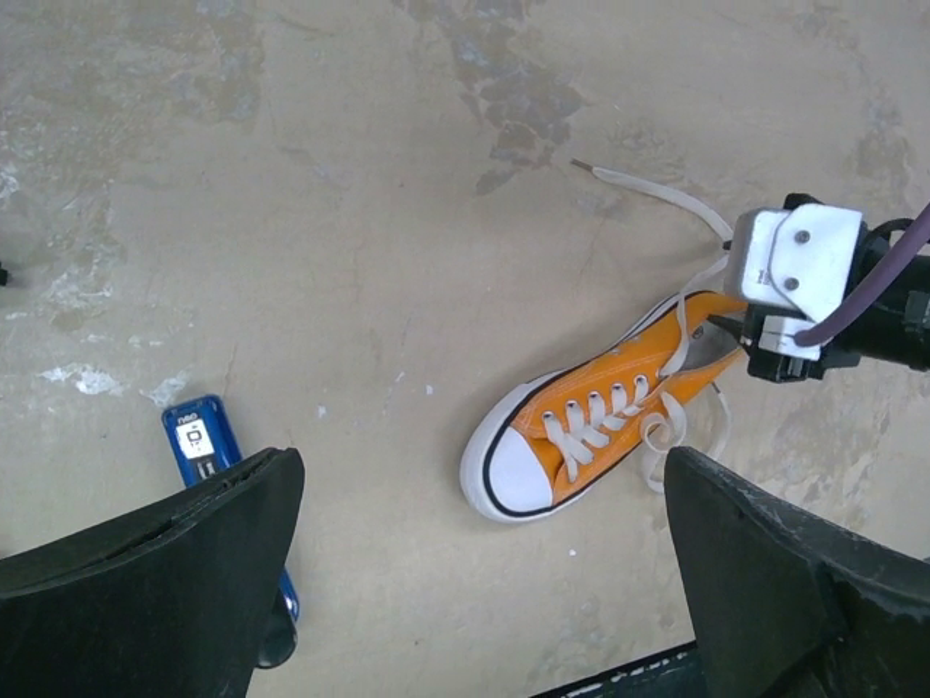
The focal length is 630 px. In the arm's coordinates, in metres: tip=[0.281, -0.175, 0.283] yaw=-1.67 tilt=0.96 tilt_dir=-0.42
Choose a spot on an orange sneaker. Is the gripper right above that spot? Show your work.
Orange sneaker: at (570, 422)
Where the gripper would land: (327, 416)
Error right in the image: about 0.148 m
Error up in the image: about -0.004 m
Image right, in the arm's axes = (cos(yaw), sin(yaw)) = (cos(-1.67), sin(-1.67)) = (-0.099, -0.995)
Image up, in the arm's axes = (-sin(yaw), cos(yaw)) = (0.995, -0.099)
Move = error right * image right + error up * image up = 0.148 * (-0.099, -0.995) + (-0.004) * (0.995, -0.099) = (-0.019, -0.147) m
Target = tip + move = (0.281, -0.175) + (-0.019, -0.147) = (0.262, -0.322) m
Distance to move = sqrt((-0.019)^2 + (-0.147)^2) = 0.148 m
Lined up (within 0.02 m)? 0.148 >= 0.02, so no
